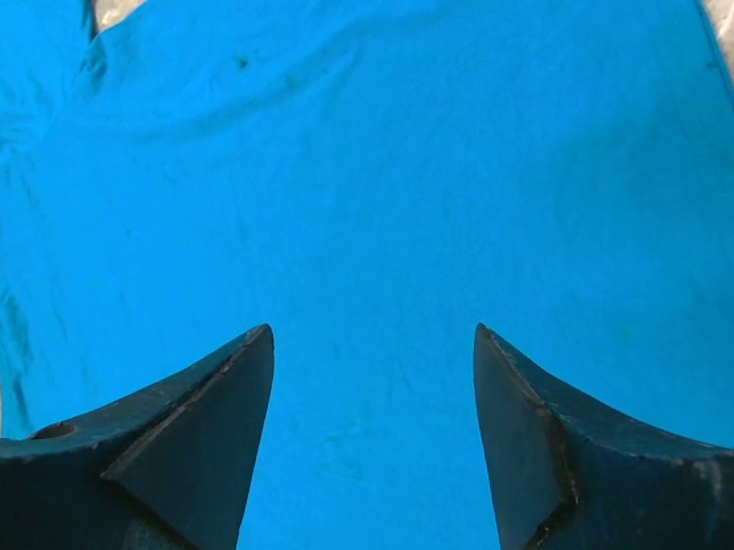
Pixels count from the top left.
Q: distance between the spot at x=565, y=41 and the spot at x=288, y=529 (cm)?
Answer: 33.4 cm
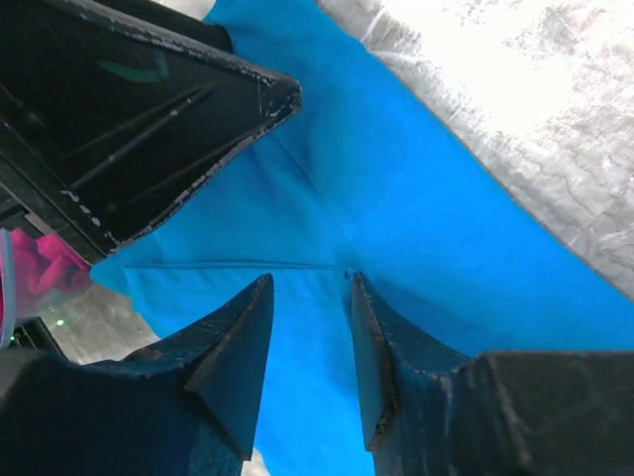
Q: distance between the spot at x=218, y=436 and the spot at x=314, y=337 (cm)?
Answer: 11.0 cm
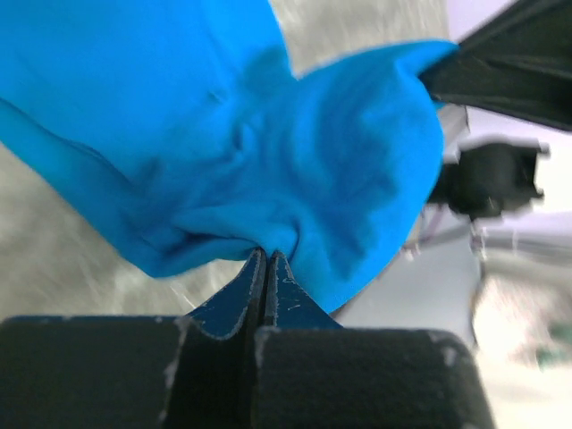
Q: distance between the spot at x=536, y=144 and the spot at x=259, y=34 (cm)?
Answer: 30.7 cm
